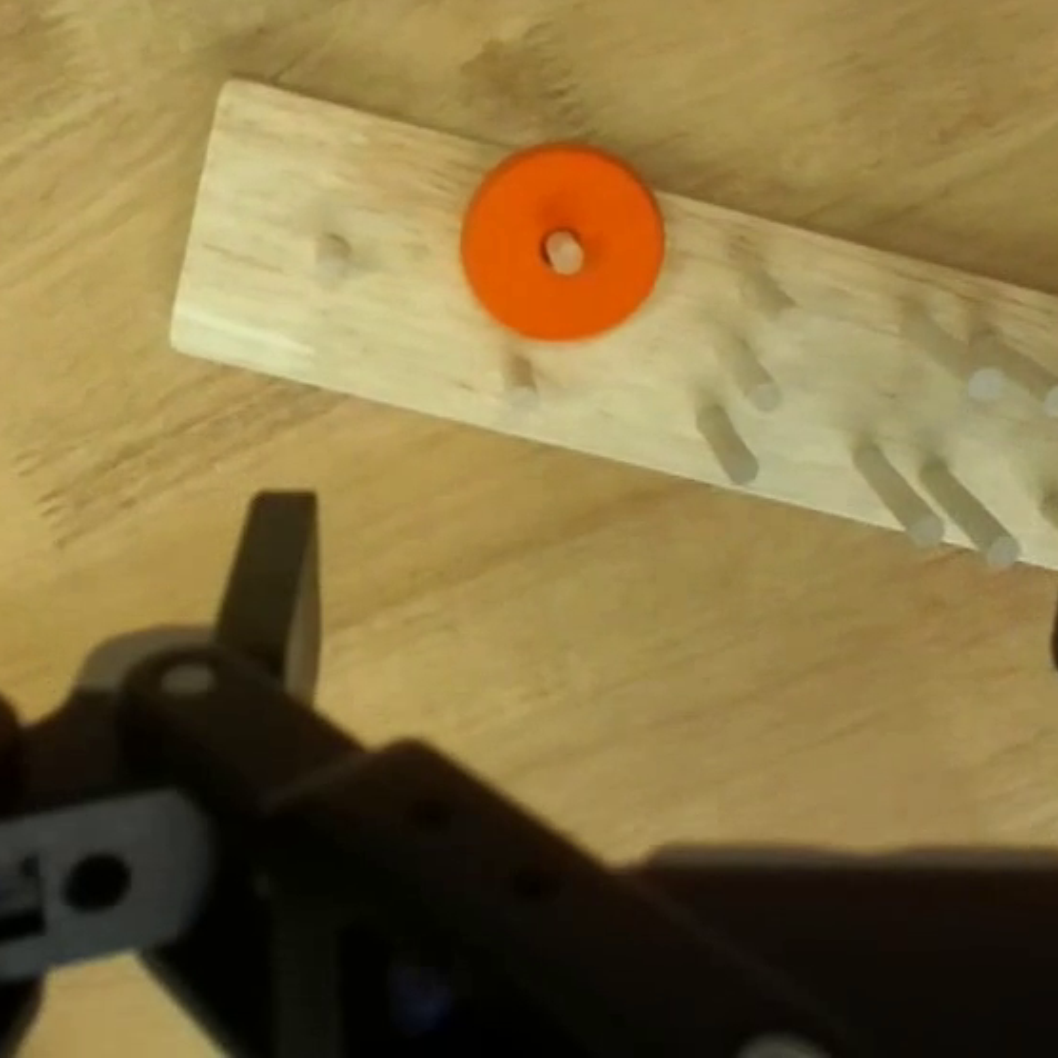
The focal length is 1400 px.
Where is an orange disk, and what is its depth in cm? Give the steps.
Position in the image: (609, 263)
Edges: (459, 243), (665, 243)
Size in the image = 665 − 459 = 206 px
Physical size ≈ 3.9 cm
Depth = focal length × physical size ÷ size in the image = 1400 × 3.9 ÷ 206 = 26.5 cm
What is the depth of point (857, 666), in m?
0.304
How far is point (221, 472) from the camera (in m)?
0.289
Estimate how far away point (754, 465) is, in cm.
28.5
